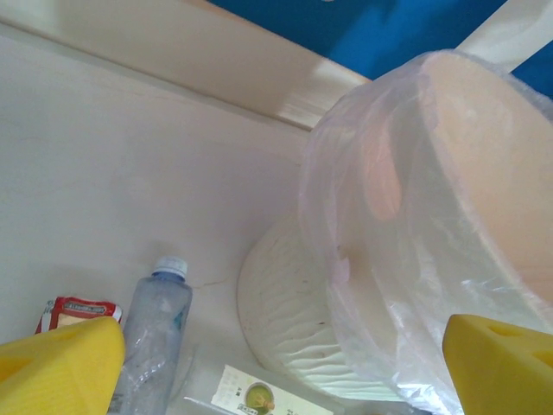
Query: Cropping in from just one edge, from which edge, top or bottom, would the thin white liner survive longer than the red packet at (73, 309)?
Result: Bottom.
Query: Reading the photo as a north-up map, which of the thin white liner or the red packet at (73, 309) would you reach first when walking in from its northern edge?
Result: The thin white liner.
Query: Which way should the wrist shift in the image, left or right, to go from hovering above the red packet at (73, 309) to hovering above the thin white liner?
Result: Right.
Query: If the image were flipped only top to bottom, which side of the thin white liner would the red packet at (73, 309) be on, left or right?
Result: Left.
